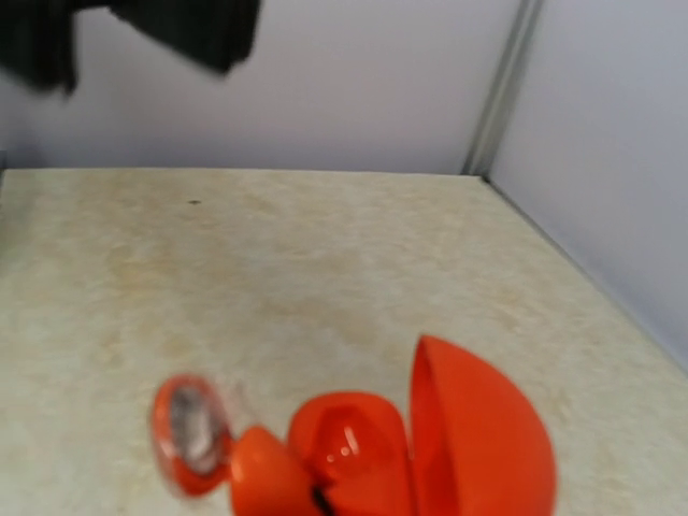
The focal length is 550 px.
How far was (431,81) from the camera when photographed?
2.699 feet

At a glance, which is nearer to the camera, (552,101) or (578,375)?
(578,375)

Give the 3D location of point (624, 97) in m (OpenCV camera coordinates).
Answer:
(0.383, -0.216, 0.670)

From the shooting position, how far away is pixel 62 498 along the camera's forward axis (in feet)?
1.012

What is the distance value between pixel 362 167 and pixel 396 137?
72 mm

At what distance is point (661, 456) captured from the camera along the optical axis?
451mm

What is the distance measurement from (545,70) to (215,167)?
52.2cm

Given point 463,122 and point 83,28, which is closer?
point 83,28

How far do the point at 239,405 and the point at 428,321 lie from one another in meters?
0.221

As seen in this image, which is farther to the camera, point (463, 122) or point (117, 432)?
point (463, 122)

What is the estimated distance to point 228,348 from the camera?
0.452 meters

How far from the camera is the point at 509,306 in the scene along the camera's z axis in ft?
1.965

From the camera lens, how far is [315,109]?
2.544 ft

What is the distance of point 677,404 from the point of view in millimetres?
517

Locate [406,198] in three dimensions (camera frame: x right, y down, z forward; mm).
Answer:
(96, -84, 765)

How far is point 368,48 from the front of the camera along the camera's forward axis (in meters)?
0.750

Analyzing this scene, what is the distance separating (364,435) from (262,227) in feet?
1.782

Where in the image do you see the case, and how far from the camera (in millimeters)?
[473, 441], 68 millimeters
